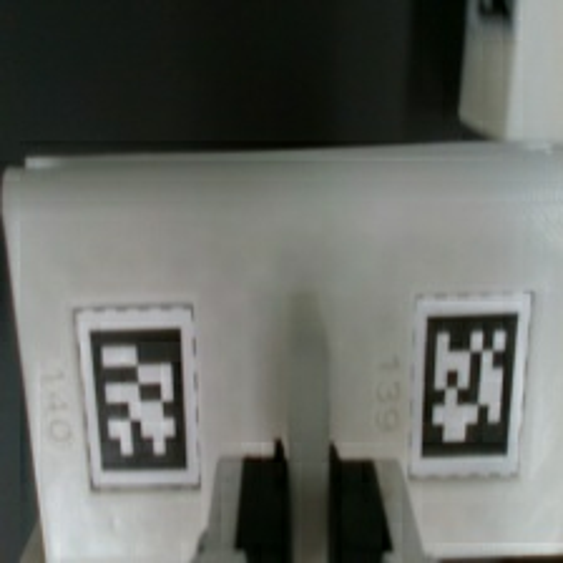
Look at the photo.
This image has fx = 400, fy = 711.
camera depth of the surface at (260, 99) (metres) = 0.157
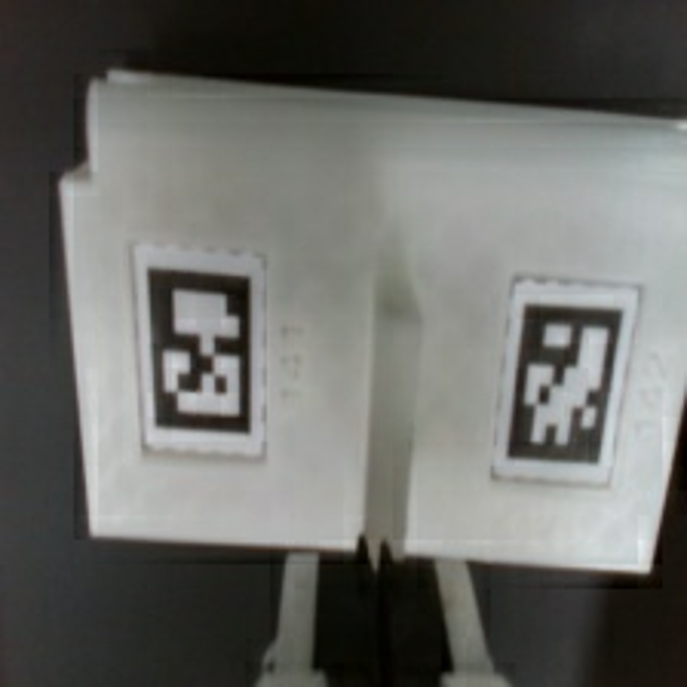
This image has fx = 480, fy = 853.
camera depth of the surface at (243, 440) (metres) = 0.102
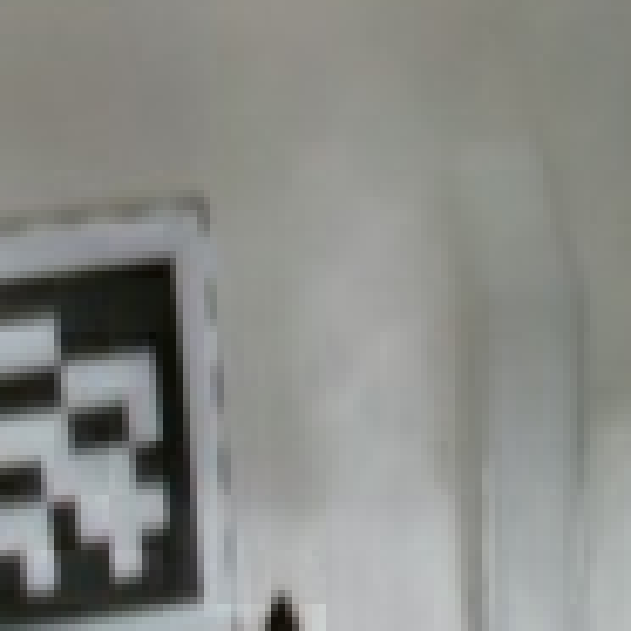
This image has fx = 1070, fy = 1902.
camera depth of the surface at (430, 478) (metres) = 0.098
